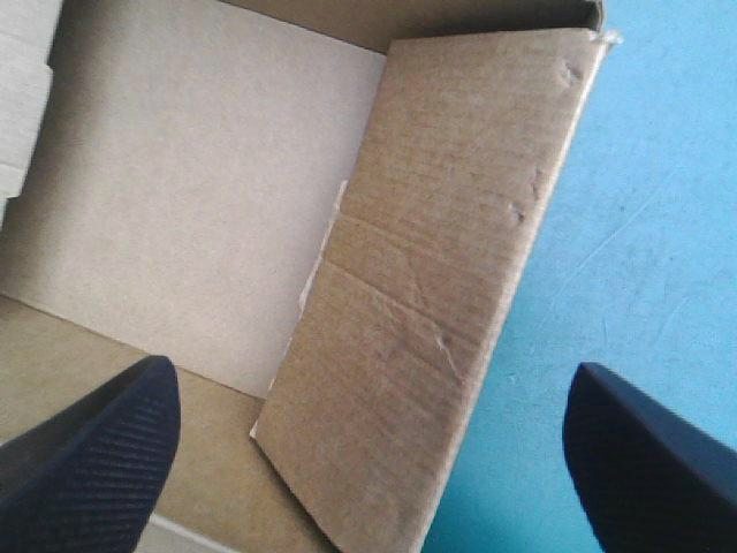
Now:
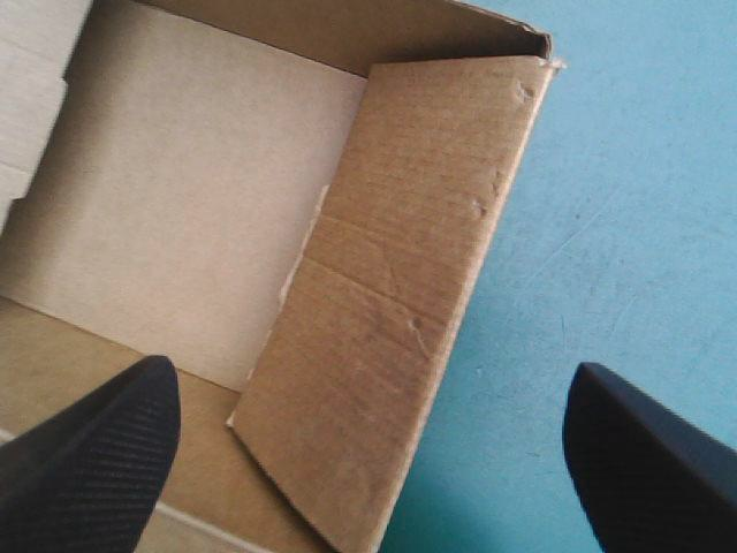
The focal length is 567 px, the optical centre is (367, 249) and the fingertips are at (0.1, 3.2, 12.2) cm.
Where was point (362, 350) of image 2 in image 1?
[387, 367]
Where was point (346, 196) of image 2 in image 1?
[365, 194]
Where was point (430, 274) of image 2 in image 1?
[460, 287]
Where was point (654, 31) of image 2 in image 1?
out of view
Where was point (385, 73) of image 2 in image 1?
[405, 50]
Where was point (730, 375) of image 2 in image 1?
out of view
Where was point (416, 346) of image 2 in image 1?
[446, 366]
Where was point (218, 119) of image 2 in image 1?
[221, 104]
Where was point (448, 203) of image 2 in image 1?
[480, 206]
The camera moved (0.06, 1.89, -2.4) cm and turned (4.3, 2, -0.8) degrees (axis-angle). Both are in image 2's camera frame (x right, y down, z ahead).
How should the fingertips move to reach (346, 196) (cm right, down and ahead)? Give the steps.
Same point in image 1: (365, 194)
Lens distortion: small
Corrected for the turn = (365, 194) rotated by (-4.3, -2, 0.8) degrees = (346, 237)
Parallax in y = 237 − 196 = 41 px
Pixels from centre = 237 − 249 = -12 px
Depth = (focal length × move down − pixels from centre × move ahead) / parallax = (567 × 1.89 − (-12) × (-2.4)) / 41 = (1071.63 − 28.8) / 41 = 1042.83 / 41 = 25.4 cm
Right of the camera = (x − centre x) × depth / focal length = (346 − 367) × 25.4 / 567 = -0.9 cm
Down from the camera = (y − centre y) × depth / focal length = (196 − 249) × 25.4 / 567 = -2.4 cm
Offset = (right, down, depth) − fingertips = (-0.9, -2.4, 25.4) − (0.1, 3.2, 12.2) = (-1.0, -5.6, 13.2) cm
Would closing now pinch that exact spot? no
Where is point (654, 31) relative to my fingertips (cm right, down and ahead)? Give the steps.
Same point in image 1: out of view, so can't triangulate
Depth by eye ≈ 28.6 cm
Right of the camera ≈ 14.3 cm
Down from the camera ≈ -10.9 cm
Offset = (right, down, depth) − fingertips = (14.3, -10.9, 28.6) − (0.1, 3.2, 12.2) = (14.2, -14.1, 16.4) cm
Would closing now pinch that exact spot? no
